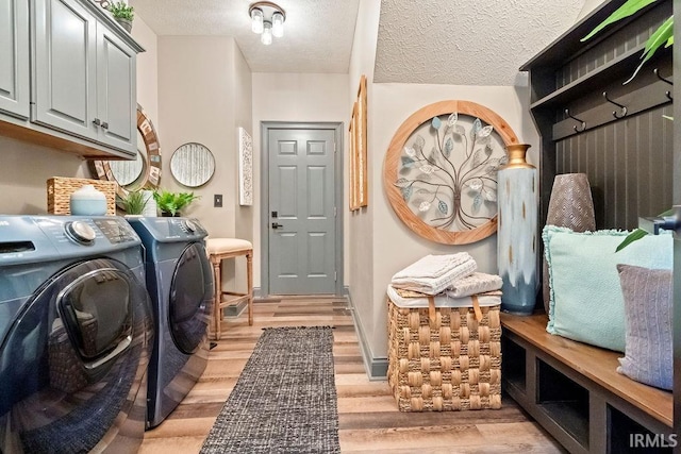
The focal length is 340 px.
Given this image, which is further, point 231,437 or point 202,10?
point 202,10

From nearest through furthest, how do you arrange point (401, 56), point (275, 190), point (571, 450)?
point (571, 450) → point (401, 56) → point (275, 190)

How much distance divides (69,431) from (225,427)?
2.22 feet

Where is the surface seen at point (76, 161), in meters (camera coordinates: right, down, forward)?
(-1.57, -0.39, 2.04)

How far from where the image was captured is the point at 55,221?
0.95 m

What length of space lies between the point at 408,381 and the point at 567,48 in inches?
69.7

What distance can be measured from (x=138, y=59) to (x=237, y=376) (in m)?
2.64

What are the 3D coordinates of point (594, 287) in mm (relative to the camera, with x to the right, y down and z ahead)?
(970, 232, 1317)

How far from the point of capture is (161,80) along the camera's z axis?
3160 mm

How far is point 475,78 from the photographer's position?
6.24ft

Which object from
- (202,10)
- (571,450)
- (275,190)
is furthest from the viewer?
(275,190)

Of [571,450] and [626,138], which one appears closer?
[571,450]

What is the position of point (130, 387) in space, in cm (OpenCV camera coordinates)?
(-72, 55, 118)

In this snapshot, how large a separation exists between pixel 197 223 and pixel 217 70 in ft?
6.12

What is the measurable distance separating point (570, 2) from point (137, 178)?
10.2 feet

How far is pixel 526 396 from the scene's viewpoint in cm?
152

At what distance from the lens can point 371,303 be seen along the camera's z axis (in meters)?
2.01

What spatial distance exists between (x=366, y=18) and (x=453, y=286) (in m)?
1.80

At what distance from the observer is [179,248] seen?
1.65m

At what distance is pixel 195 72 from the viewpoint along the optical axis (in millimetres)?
3162

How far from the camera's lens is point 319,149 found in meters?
4.10

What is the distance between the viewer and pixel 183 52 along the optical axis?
124 inches
